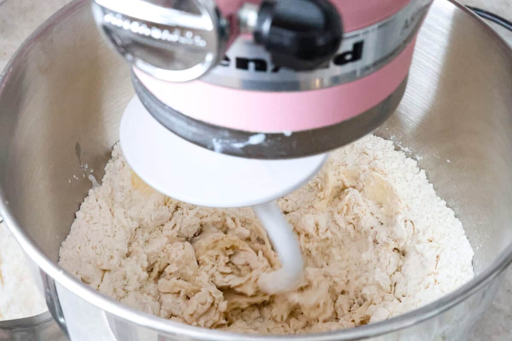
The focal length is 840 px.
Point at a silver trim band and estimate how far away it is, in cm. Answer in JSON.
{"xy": [271, 139], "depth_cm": 30.2}
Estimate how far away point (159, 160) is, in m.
0.346
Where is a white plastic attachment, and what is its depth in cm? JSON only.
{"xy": [205, 167], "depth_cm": 34.1}
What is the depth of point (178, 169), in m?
0.343
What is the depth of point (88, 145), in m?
0.498
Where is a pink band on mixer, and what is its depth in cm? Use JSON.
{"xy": [281, 102], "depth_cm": 29.1}
